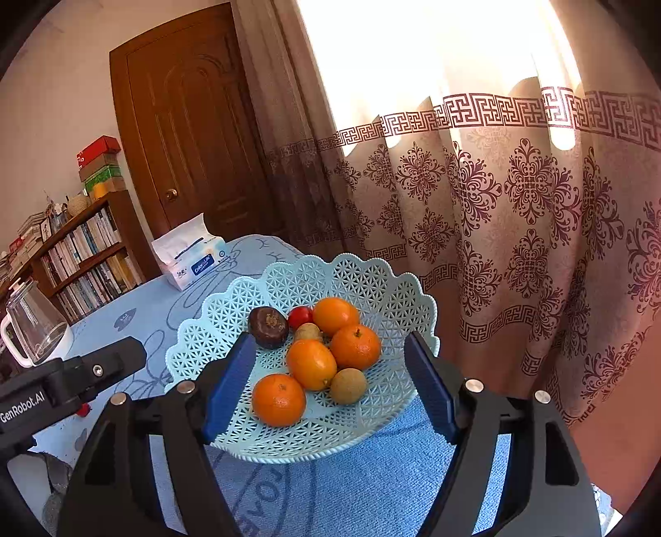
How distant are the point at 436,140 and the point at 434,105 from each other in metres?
0.115

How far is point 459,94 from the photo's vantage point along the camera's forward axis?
25.0 cm

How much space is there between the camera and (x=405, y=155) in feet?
1.616

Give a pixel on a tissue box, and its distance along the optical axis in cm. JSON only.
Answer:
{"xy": [189, 256], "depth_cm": 42.1}

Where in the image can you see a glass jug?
(35, 330)

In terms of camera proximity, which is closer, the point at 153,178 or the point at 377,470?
the point at 377,470

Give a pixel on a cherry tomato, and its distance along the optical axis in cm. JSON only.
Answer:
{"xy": [299, 316], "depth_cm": 24.2}

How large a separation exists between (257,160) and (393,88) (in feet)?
3.374

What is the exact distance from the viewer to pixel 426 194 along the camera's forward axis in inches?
21.47

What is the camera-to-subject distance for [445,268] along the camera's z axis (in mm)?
638

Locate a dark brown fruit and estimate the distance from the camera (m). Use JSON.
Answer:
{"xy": [269, 326], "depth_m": 0.228}

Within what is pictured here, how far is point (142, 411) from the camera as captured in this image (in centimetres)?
6.0

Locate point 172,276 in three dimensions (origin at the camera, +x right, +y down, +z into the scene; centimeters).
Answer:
(-27.9, 1.1, 39.7)

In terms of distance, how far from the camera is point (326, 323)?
219 millimetres

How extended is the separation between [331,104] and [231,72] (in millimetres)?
939

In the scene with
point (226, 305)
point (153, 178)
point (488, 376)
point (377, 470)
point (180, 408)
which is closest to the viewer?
point (180, 408)

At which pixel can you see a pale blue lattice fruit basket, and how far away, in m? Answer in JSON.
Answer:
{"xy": [288, 285], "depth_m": 0.278}

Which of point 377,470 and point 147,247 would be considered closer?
point 377,470

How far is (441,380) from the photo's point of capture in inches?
2.95

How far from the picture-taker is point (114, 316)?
1.294 ft

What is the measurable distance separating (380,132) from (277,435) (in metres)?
0.754

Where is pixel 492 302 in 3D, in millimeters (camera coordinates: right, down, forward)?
(299, 59, 390)
